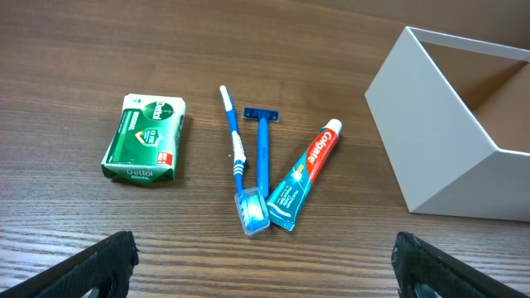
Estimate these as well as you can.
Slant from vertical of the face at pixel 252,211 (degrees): 82°
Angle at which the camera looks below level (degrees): 50°
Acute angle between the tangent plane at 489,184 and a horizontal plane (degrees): 88°
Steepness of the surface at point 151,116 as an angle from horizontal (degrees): 1°
